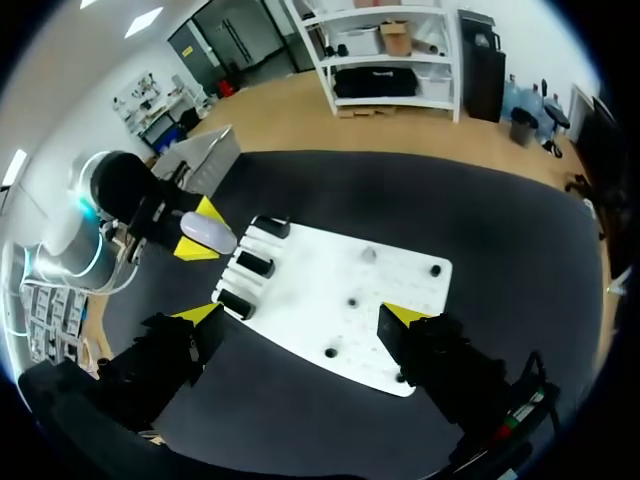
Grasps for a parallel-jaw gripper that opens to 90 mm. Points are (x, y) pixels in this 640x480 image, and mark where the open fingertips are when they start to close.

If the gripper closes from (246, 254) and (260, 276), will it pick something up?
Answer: No

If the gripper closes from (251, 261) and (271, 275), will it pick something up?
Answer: No

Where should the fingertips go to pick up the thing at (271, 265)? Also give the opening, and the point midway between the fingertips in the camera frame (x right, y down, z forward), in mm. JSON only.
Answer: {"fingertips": [[254, 281], [268, 254]], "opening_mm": 42, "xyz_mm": [-64, 48, 283]}

